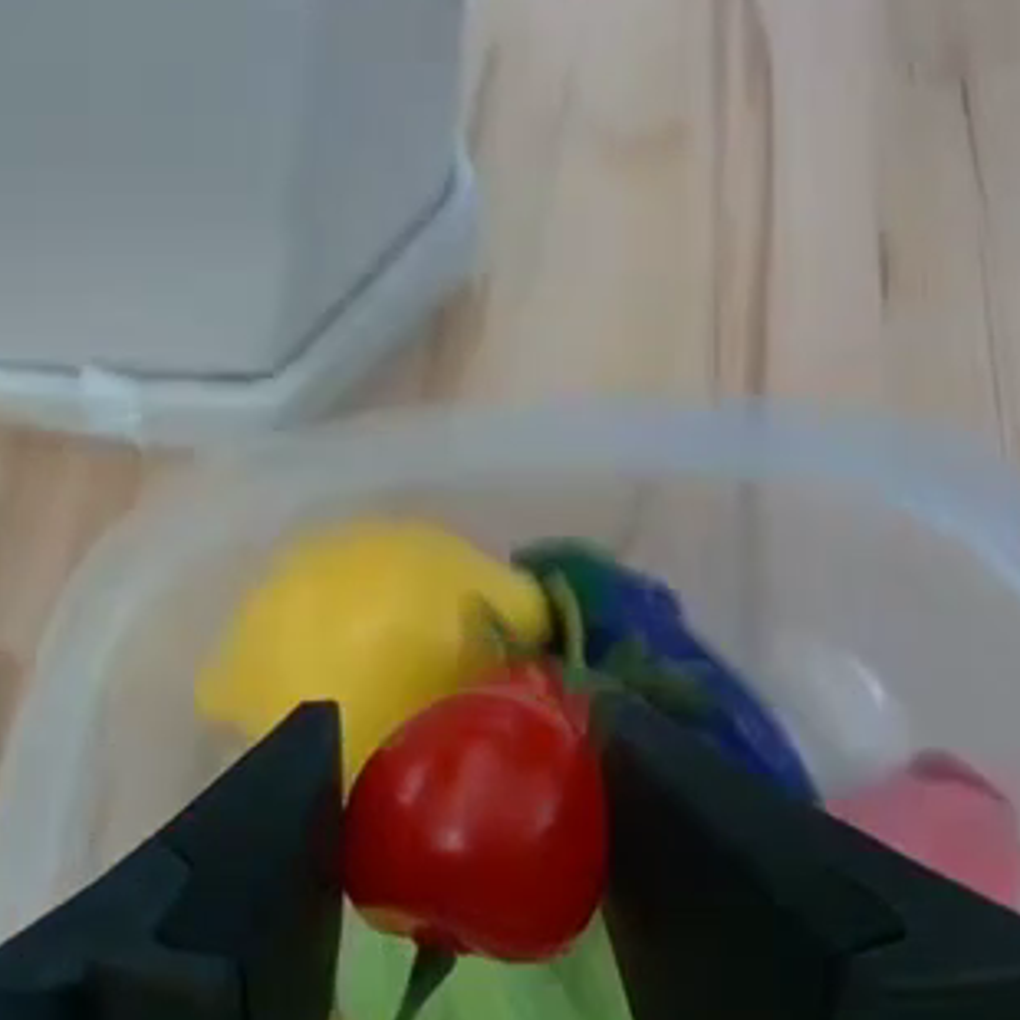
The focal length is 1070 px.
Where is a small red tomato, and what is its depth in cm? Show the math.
Pixel: (472, 811)
Edges: (475, 689), (475, 952)
Size in pixels = 952 - 689 = 263 px
Actual size: about 2.3 cm
Depth = focal length * actual size / size in pixels = 1070 * 2.3 / 263 = 9.4 cm
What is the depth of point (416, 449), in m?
0.182
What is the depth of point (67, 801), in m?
0.163
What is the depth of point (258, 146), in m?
0.164
